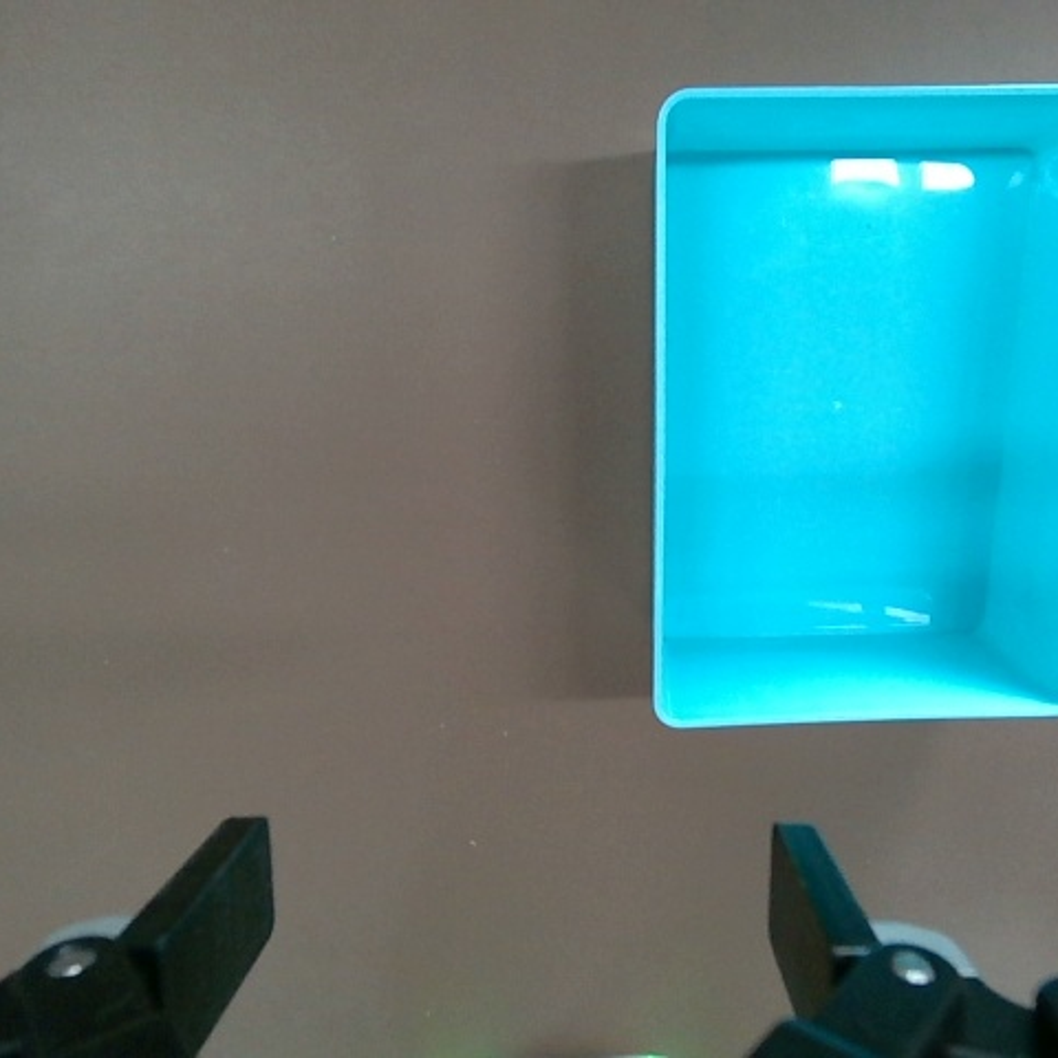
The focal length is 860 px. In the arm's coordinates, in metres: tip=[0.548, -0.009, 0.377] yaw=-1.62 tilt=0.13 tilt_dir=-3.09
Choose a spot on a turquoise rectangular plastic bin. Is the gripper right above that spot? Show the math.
Turquoise rectangular plastic bin: at (904, 270)
Where the gripper would land: (553, 482)
Error right in the picture ≈ 0.210 m
Error up in the picture ≈ 0.125 m
Picture right, in the arm's axes = (cos(yaw), sin(yaw)) = (cos(-1.62), sin(-1.62)) = (-0.049, -0.999)
Picture up, in the arm's axes = (-sin(yaw), cos(yaw)) = (0.999, -0.049)
Move = error right × picture right + error up × picture up = 0.210 × (-0.049, -0.999) + 0.125 × (0.999, -0.049) = (0.115, -0.216) m
New position = tip + move = (0.548, -0.009) + (0.115, -0.216) = (0.663, -0.225) m
Distance to move = √(0.115² + (-0.216)²) = 0.245 m
Lined up (within 0.02 m)? 0.245 ≥ 0.02, so no
